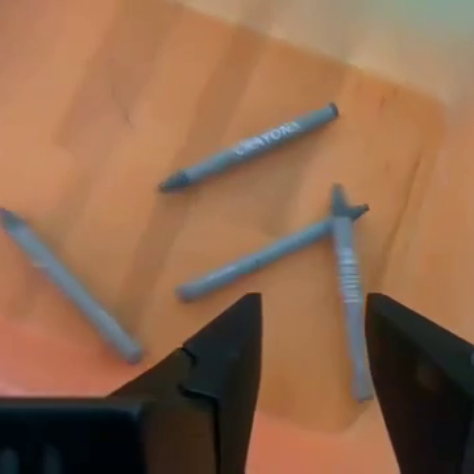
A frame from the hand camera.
* **the grey-blue crayon @ column 257, row 145 horizontal offset from tool tip:** left: 22 millimetres
* **gripper advance to level with the grey-blue crayon @ column 257, row 145:** 95 millimetres
* **the grey crayon @ column 341, row 219 horizontal side vs hand:** right
* **the grey crayon @ column 341, row 219 forward separation from fingertips along the gripper's axis:** 79 millimetres
